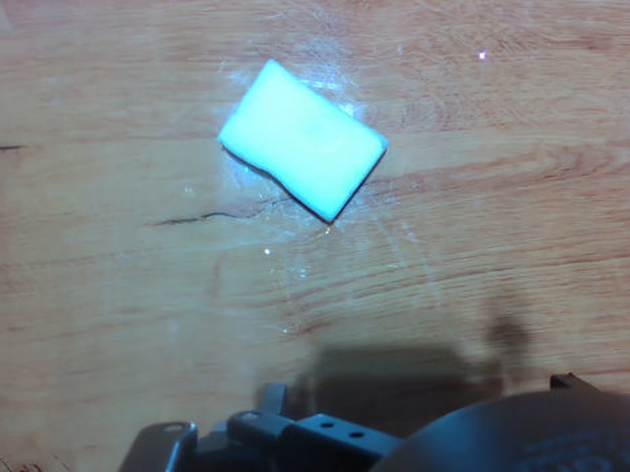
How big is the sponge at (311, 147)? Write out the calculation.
Actual size ≈ 9.4 cm
Endpoints: (244, 98), (360, 183)
Size in pixels = √((360 - 244)² + (183 - 98)²) = 144 px
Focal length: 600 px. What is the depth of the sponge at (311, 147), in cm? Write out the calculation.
Distance from the camera = focal length · actual size / size in pixels = 600 · 9.4 / 144 = 39.2 cm
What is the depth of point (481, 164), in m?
0.426
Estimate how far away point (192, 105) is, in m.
0.425
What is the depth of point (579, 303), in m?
0.428
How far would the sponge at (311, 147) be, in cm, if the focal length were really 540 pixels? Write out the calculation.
Distance from the camera = focal length · actual size / size in pixels = 540 · 9.4 / 144 = 35.2 cm
